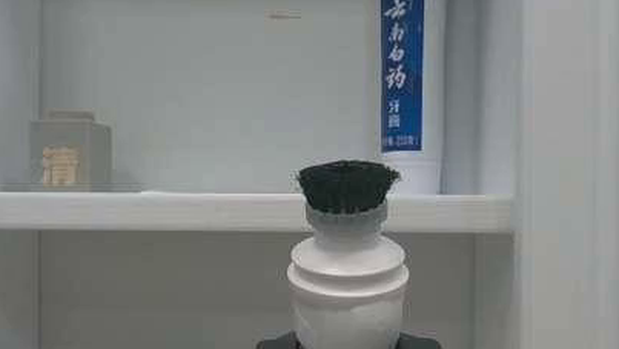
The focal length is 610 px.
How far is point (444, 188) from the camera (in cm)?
33.3
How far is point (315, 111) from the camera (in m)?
0.360
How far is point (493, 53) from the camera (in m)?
0.300
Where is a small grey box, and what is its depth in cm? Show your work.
Position in the image: (68, 152)
Edge pixels: (29, 150), (111, 150)
Size in the image = 111 - 29 = 82 px
Physical size ≈ 4.1 cm
Distance from the camera = focal length * physical size / size in the image = 610 * 4.1 / 82 = 30.5 cm
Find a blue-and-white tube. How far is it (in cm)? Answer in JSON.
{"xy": [410, 6], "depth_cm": 32.9}
